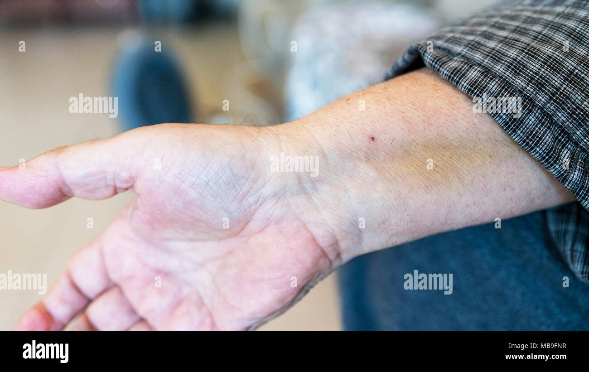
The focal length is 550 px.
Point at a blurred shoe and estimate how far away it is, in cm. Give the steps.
Location: (148, 84)
Opposite edges: (125, 32), (166, 122)
Size in pixels = sqrt((166 - 125)**2 + (122 - 32)**2) = 99 px
Physical size ~ 13.0 cm
Depth = focal length * physical size / size in pixels = 550 * 13.0 / 99 = 72.2 cm
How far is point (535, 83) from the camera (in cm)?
31.9
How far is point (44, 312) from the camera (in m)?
0.400
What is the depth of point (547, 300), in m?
0.390
